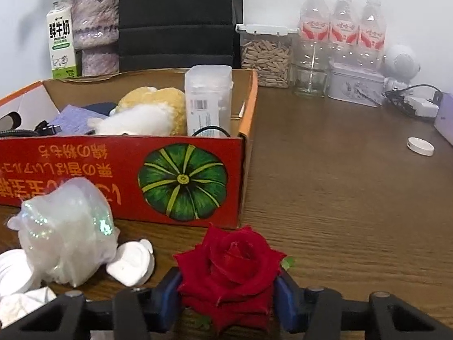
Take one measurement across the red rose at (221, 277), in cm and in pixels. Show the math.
Physical size ≈ 3.7 cm
Endpoints: (182, 277), (274, 279)
Size in the image = sqrt((274 - 182)^2 + (279 - 277)^2) = 92 px
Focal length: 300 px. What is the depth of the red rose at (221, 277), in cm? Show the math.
Distance = focal length * physical size / size in the image = 300 * 3.7 / 92 = 12.1 cm
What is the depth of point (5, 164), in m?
0.201
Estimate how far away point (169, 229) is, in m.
0.220
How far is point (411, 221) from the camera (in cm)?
23.1
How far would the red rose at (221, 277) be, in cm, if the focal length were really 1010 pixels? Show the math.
Distance = focal length * physical size / size in the image = 1010 * 3.7 / 92 = 40.6 cm
